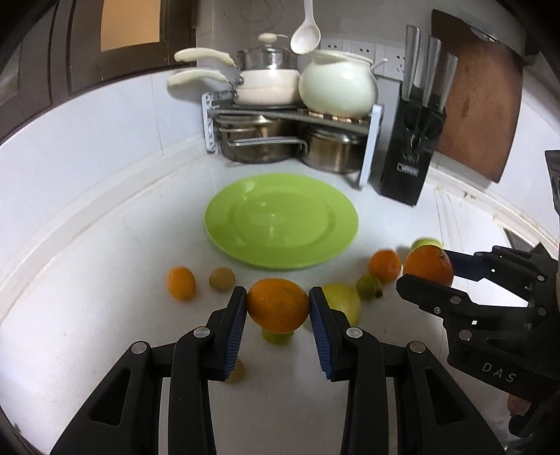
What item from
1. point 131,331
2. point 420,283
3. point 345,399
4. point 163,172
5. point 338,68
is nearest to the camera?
point 420,283

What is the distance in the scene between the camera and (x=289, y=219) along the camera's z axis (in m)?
0.311

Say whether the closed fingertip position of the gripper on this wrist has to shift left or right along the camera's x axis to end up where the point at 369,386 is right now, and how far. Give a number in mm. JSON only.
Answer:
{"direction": "right", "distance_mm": 26}

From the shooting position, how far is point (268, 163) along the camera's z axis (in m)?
0.473

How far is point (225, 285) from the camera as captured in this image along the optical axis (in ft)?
0.702

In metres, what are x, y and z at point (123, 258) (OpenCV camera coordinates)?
(-0.219, 0.029, 0.249)

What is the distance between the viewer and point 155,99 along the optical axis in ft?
1.100

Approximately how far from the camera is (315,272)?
24.7cm

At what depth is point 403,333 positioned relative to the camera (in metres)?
0.183

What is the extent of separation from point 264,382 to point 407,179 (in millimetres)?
391

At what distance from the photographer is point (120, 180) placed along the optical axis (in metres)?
0.338

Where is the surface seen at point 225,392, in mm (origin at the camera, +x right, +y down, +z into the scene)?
(-44, 131, 144)

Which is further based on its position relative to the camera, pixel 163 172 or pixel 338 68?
pixel 163 172

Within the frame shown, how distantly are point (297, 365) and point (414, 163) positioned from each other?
1.222ft

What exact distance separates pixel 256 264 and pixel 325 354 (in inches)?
6.39

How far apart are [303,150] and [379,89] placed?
0.268m

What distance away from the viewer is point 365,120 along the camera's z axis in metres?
0.343

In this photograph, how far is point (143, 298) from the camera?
0.679 ft

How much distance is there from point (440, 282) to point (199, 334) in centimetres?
14.2

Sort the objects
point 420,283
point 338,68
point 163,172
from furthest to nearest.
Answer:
point 163,172, point 338,68, point 420,283

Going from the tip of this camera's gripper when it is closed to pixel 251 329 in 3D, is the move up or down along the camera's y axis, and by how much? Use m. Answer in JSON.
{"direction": "down", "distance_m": 0.053}

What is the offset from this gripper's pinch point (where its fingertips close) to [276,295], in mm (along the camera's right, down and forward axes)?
(-1, -5, -23)

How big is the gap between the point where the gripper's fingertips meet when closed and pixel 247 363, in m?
0.088

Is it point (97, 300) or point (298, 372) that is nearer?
point (298, 372)

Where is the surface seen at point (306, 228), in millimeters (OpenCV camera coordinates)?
(40, -13, 297)

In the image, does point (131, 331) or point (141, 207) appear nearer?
point (131, 331)

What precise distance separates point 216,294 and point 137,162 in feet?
1.166
